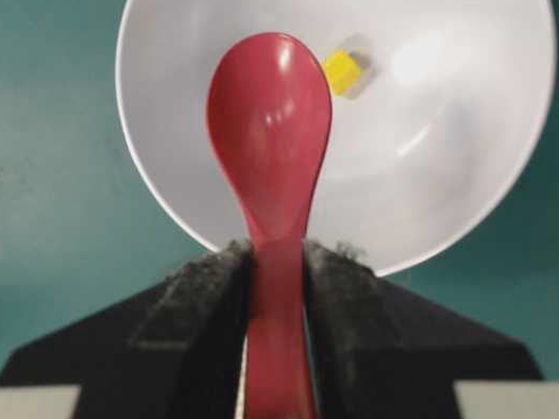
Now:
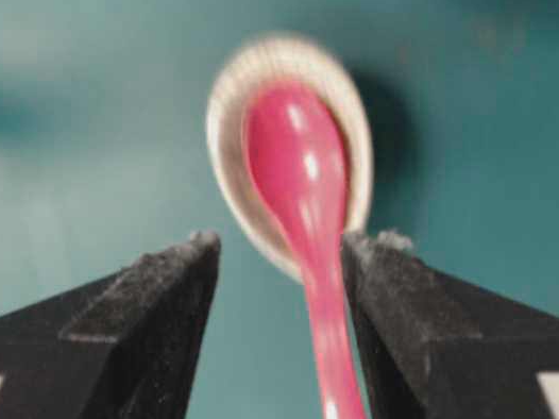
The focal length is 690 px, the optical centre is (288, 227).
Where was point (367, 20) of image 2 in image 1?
hidden
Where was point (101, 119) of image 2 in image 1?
[37, 281]
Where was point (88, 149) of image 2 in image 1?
[28, 307]
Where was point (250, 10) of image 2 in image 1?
hidden
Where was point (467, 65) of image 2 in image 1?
hidden
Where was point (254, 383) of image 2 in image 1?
out of view
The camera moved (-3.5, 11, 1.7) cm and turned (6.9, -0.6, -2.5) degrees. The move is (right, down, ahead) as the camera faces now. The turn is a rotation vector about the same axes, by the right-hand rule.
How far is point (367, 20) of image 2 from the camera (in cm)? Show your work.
In image 1: hidden, so can't triangulate
Estimated depth ≈ 28.2 cm
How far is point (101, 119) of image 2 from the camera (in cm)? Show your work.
In image 1: (37, 281)
Lens distortion: small
Corrected for the turn = (37, 281) rotated by (-6.9, 0.6, 2.5) degrees = (37, 354)
Shift in y = 354 − 119 = 235 px
Pixels from centre = 354 − 227 = 127 px
Depth = (focal length × move down − pixels from centre × move ahead) ÷ shift = (690 × 11 − 127 × 1.7) ÷ 235 = (7590 − 215.9) ÷ 235 = 7374.1 ÷ 235 = 31.4 cm
